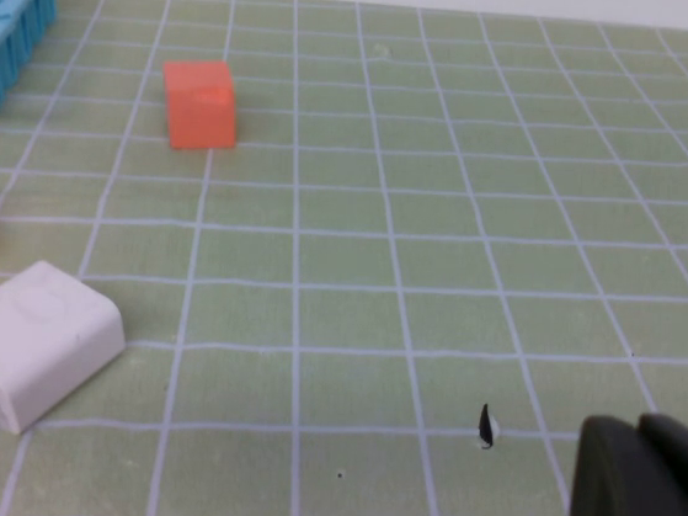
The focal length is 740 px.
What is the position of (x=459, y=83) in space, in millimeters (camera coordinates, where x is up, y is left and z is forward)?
(123, -81, 528)

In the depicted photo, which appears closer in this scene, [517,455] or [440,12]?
[517,455]

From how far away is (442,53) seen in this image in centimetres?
56.0

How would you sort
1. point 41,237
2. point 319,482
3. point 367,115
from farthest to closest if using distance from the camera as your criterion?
point 367,115, point 41,237, point 319,482

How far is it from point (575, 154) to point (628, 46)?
0.616ft

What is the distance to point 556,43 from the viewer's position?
1.946 ft

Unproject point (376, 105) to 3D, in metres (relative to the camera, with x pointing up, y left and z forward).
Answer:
(0.101, -0.021, 0.493)

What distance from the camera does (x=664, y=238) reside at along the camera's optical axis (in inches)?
16.11

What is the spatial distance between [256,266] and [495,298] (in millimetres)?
115

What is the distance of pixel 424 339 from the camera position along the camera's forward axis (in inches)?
13.02

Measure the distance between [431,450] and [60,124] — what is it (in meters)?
0.29

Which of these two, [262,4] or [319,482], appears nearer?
[319,482]

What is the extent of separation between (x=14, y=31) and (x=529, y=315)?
1.142ft

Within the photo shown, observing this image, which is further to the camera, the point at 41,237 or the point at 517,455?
the point at 41,237

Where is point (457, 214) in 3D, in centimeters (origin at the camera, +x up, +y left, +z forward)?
(2.4, -6.2, 40.7)

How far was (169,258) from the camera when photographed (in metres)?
0.35

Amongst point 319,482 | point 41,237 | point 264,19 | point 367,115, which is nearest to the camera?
point 319,482

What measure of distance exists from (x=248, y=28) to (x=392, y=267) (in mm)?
281

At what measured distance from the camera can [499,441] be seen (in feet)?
0.96

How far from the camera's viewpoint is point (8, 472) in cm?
25.9

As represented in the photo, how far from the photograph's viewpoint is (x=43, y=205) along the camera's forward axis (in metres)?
0.38

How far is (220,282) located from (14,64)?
22.7 centimetres

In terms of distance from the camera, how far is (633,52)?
59.5cm
